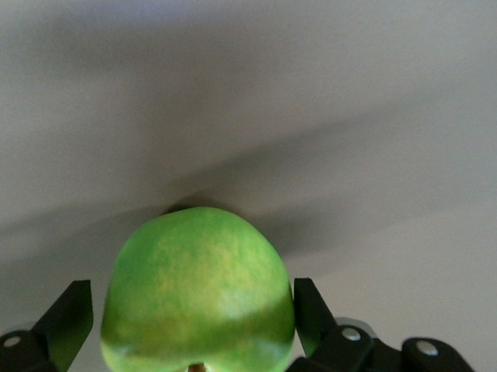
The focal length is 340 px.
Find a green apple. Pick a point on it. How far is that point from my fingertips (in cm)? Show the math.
Where the fingertips would meet: at (193, 285), depth ~ 16.4 cm
Green apple: at (200, 294), depth ~ 12.1 cm
Forward = object depth - fingertip depth = 12.1 - 16.4 = -4.3 cm
Right of the fingertips ~ 0.6 cm
Down from the fingertips ~ -1.2 cm
Total distance = sqrt(forward**2 + right**2 + down**2) = sqrt((-4.3)**2 + 0.6**2 + (-1.2)**2) = 4.5 cm
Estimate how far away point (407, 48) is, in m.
0.137
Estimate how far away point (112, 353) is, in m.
0.124
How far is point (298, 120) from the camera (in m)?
0.151
